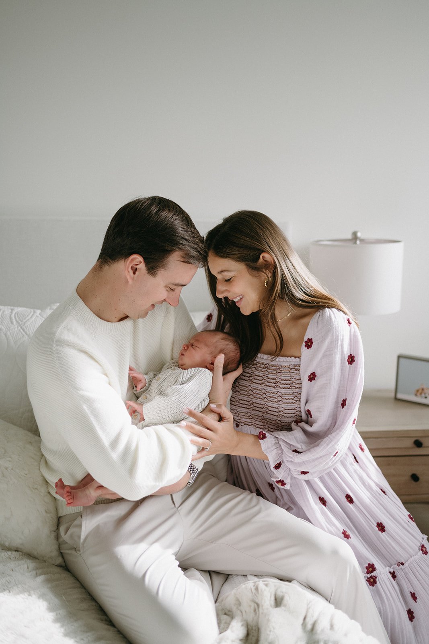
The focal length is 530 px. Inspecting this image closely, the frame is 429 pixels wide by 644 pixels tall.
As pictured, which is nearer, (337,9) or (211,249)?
(211,249)

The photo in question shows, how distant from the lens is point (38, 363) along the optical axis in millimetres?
1216

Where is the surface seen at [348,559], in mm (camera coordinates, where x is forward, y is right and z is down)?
(1299, 330, 585)

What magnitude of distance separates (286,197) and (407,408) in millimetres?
1071

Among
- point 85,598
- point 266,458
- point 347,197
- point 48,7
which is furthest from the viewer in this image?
point 347,197

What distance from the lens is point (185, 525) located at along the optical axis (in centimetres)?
136

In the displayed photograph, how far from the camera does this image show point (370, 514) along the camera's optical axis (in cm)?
151

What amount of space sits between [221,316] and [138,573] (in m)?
0.79

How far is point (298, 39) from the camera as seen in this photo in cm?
223

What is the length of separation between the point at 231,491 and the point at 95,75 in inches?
65.5

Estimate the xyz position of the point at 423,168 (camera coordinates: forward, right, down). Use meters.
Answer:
(2.48, 0.99, -0.72)

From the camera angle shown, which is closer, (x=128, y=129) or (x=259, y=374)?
(x=259, y=374)

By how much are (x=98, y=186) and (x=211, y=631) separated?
5.52ft

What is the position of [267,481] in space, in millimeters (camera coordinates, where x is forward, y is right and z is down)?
(1585, 160, 478)

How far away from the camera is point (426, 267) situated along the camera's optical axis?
258cm

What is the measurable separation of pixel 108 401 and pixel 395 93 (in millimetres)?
1996

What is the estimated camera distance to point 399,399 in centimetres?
238

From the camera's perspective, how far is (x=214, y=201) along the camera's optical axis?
2309mm

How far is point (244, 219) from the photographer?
1.45 meters

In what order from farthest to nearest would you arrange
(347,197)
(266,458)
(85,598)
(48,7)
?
(347,197), (48,7), (266,458), (85,598)

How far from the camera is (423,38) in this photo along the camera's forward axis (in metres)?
2.34

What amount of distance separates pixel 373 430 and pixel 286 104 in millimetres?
1420

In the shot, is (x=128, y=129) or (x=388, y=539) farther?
(x=128, y=129)
